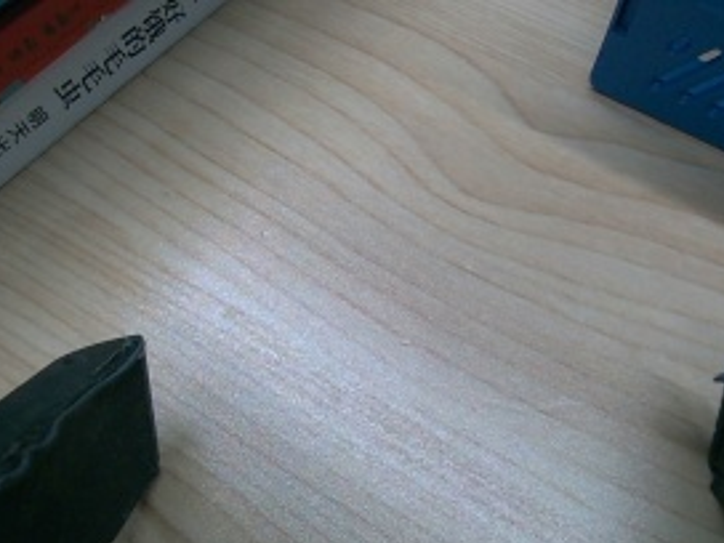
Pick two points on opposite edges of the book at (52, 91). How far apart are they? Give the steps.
Real span ≈ 1.2 cm
Edges: (39, 75), (76, 120)
Span in the image = sqrt((76 - 39)^2 + (120 - 75)^2) = 58 px
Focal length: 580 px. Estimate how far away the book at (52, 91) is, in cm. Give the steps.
Distance from the camera = focal length * real span / span in the image = 580 * 1.2 / 58 = 12.0 cm
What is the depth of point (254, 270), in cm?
11.3
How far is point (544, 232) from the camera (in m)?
0.12
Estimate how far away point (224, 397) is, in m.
0.10
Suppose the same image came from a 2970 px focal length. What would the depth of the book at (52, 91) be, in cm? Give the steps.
Distance from the camera = focal length * real span / span in the image = 2970 * 1.2 / 58 = 61.4 cm
